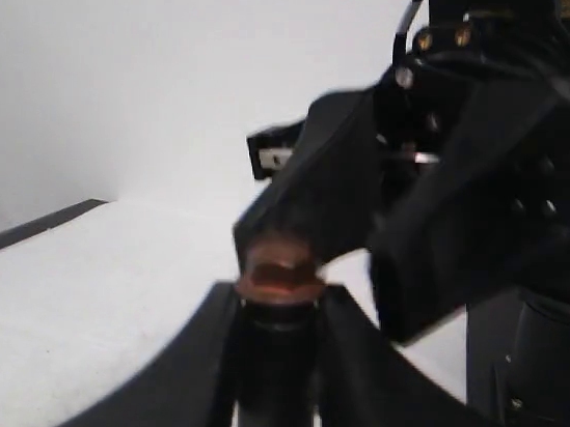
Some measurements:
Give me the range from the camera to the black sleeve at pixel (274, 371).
The range from the camera to the black sleeve at pixel (274, 371) is 10.7 cm.
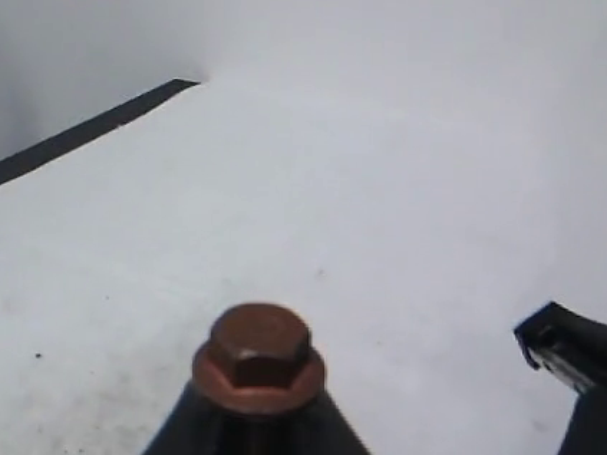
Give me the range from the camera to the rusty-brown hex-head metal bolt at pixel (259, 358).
The range from the camera to the rusty-brown hex-head metal bolt at pixel (259, 358) is 10.0 cm.
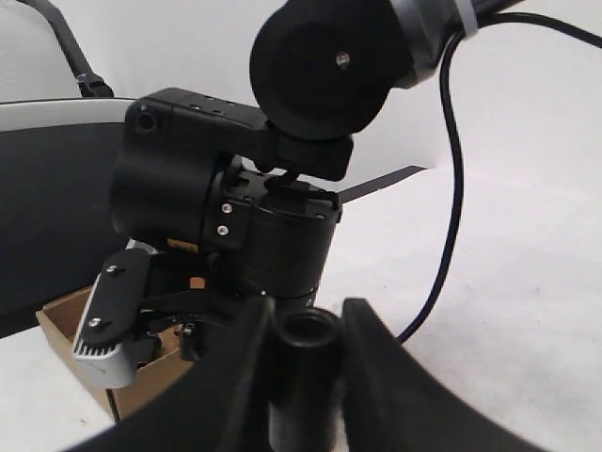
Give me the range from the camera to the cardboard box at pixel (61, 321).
The range from the camera to the cardboard box at pixel (61, 321) is 46.2 cm.
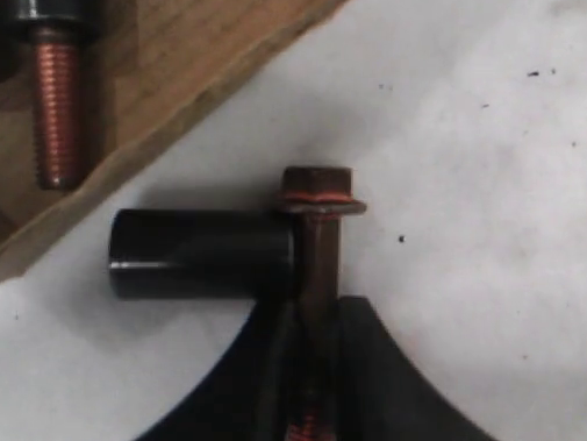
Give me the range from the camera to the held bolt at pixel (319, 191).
The range from the camera to the held bolt at pixel (319, 191) is 11.2 cm.
